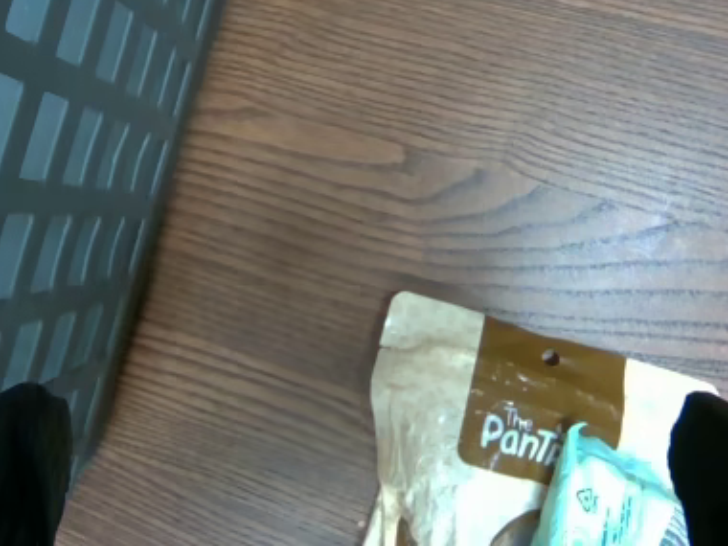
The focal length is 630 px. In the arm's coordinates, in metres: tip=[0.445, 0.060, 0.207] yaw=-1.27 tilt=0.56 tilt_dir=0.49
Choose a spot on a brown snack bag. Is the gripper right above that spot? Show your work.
Brown snack bag: at (485, 386)
Going straight down, the gripper lands at: (408, 315)
Error right in the picture ≈ 0.034 m
Error up in the picture ≈ -0.029 m
Picture right, in the arm's axes = (cos(yaw), sin(yaw)) = (cos(-1.27), sin(-1.27)) = (0.296, -0.955)
Picture up, in the arm's axes = (-sin(yaw), cos(yaw)) = (0.955, 0.296)
Move = error right * picture right + error up * picture up = 0.034 * (0.296, -0.955) + (-0.029) * (0.955, 0.296) = (-0.018, -0.041) m
Target = tip + move = (0.445, 0.060) + (-0.018, -0.041) = (0.427, 0.019) m
Distance to move = sqrt((-0.018)^2 + (-0.041)^2) = 0.045 m
Lined up (within 0.02 m)? 0.045 >= 0.02, so no
